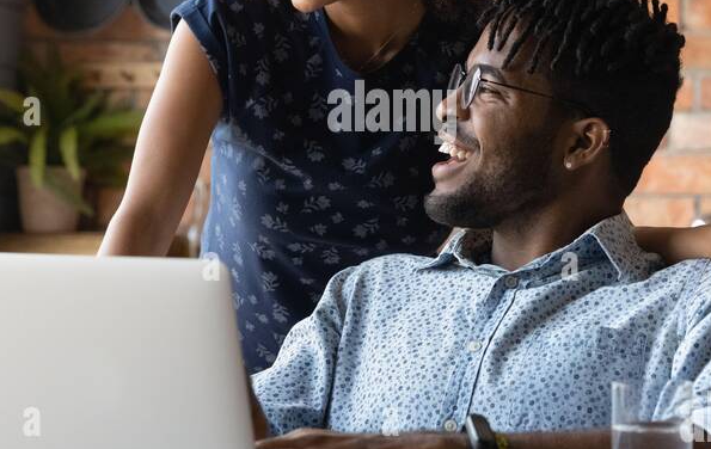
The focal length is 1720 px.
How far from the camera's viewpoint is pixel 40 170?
12.3 feet

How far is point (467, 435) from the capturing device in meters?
1.41

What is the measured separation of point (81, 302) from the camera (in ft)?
4.18

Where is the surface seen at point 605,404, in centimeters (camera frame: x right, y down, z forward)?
(24, 17, 164)

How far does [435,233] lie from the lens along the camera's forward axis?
2.28 metres

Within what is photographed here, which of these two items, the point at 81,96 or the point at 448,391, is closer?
the point at 448,391

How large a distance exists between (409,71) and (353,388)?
55 cm

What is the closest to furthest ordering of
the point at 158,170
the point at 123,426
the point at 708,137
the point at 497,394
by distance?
the point at 123,426 → the point at 497,394 → the point at 158,170 → the point at 708,137

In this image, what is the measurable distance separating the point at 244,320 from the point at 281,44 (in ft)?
1.23

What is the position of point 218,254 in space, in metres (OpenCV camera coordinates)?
(-0.19, 0.04, 2.36)

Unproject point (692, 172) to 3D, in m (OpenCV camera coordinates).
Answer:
(0.68, -0.11, 3.47)

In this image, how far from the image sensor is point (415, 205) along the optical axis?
2.26 m

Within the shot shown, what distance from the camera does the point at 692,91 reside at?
137 inches

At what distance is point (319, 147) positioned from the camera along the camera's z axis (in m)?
2.23

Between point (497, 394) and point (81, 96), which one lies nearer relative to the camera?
point (497, 394)

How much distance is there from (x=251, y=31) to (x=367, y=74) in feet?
0.52

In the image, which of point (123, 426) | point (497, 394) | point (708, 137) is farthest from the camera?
point (708, 137)

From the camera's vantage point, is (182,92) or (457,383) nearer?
(457,383)

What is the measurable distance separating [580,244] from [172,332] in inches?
24.9

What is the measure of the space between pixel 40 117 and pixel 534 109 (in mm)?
2198

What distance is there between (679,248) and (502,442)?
1.49ft

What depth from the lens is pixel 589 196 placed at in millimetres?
1833

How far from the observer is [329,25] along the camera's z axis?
2236 millimetres
